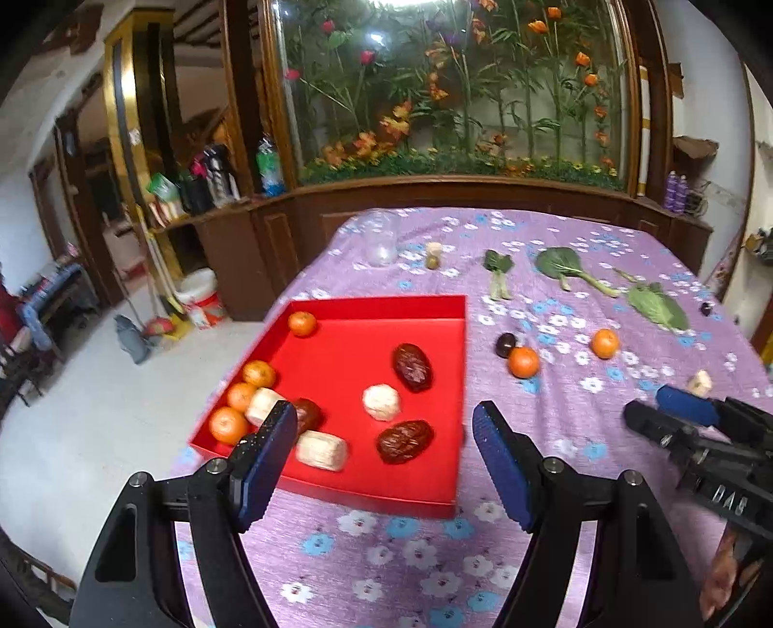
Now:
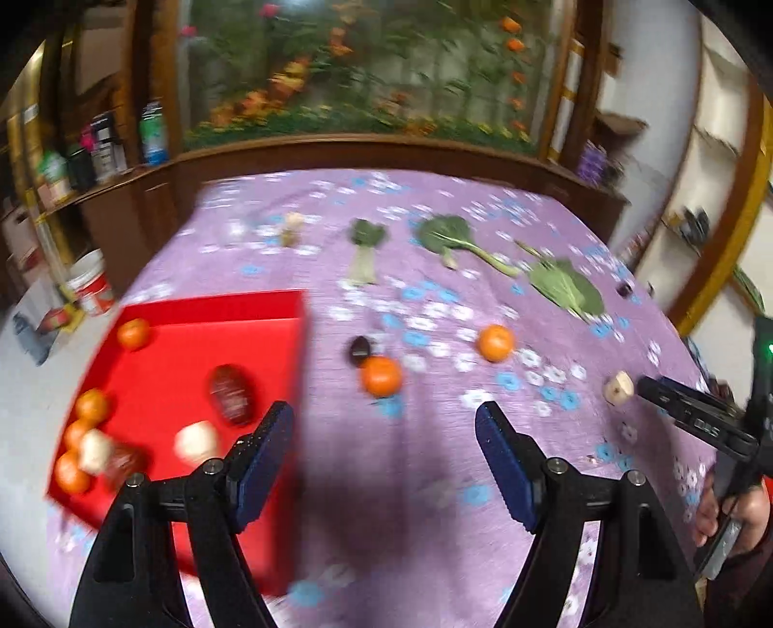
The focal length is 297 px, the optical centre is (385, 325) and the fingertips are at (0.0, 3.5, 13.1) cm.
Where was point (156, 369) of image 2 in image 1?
[326, 352]
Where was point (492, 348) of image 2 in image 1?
[602, 347]
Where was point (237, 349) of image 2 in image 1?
[407, 339]
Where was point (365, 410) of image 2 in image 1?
[512, 386]
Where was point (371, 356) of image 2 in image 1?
[517, 347]
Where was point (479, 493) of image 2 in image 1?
[597, 450]
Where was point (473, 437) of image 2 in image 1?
[592, 410]
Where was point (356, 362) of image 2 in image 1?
[504, 353]
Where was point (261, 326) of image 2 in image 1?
[426, 324]
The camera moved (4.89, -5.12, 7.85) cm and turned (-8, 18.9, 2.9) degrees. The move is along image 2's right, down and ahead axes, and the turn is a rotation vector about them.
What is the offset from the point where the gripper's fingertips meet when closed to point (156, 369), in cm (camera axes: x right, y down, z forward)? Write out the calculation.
Same point in image 1: (326, 352)
Lens distortion: too large to triangulate
Depth by eye ~ 22.7 cm
Right of the camera ~ -22.6 cm
Down from the camera ~ 4.4 cm
Offset = (right, down, depth) - fingertips = (-22.6, 4.4, 22.7) - (0.0, 3.5, 13.1) = (-22.6, 0.9, 9.6) cm
If I closed now, would that point be between the fingertips? no
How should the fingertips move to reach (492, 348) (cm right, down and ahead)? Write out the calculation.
Same point in image 1: (602, 347)
Lens distortion: noticeable, but triangulation still works here
With the camera's turn undone = (602, 347) rotated by (8, -18.9, -2.9) degrees = (477, 298)
Parallax in y = 298 - 348 = -50 px
Pixels from centre = 298 - 325 = -27 px
Depth = (focal length * move down - pixels from centre * move ahead) / parallax = (297 * (-5.12) - (-27) * 7.85) / (-50) = (-1520.64 - (-211.95)) / (-50) = -1308.69 / (-50) = 26.2 cm
Right of the camera ~ 9.9 cm
Down from the camera ~ 2.1 cm
Offset = (right, down, depth) - fingertips = (9.9, 2.1, 26.2) - (0.0, 3.5, 13.1) = (9.9, -1.4, 13.1) cm
If I closed now, would that point be between the fingertips? no
